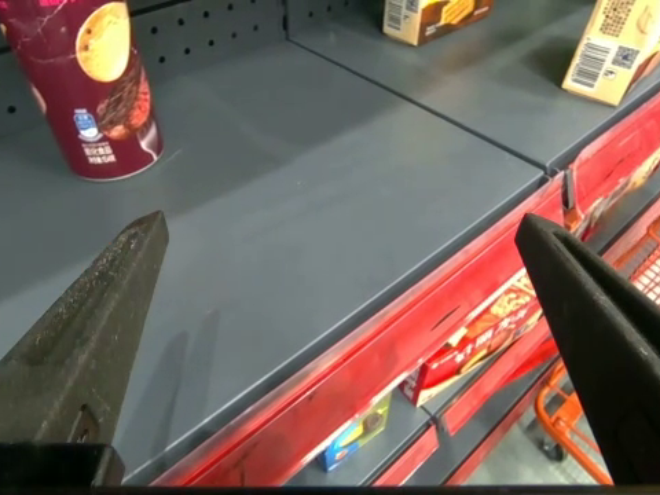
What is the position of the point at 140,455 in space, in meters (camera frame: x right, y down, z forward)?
(-0.083, 0.091, 0.190)

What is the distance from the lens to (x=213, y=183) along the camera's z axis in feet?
1.025

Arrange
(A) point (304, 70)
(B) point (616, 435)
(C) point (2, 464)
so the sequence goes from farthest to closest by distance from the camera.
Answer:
(A) point (304, 70) → (B) point (616, 435) → (C) point (2, 464)

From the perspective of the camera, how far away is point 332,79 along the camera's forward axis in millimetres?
411

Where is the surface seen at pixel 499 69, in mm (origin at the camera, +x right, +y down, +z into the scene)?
(158, -166, 428)

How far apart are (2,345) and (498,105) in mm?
395

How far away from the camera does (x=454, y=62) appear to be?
0.434 meters

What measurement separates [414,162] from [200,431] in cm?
23.2

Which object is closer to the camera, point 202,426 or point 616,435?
point 616,435

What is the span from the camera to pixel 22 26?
9.06 inches

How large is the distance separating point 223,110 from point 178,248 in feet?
0.512

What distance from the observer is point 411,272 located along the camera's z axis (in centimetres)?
26.4

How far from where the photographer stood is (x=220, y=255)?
26.9cm

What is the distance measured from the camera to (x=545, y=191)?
1.080 ft

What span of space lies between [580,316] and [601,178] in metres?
0.325

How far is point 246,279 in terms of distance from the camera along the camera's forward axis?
258mm

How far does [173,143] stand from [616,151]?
35.4 cm

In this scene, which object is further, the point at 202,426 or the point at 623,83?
the point at 623,83

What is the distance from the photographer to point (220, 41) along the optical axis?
417 mm

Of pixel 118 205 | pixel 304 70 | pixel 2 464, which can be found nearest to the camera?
pixel 2 464

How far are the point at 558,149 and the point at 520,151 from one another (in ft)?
0.102

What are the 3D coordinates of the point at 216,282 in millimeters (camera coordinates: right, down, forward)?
(-66, 20, 256)

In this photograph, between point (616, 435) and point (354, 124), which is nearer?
point (616, 435)
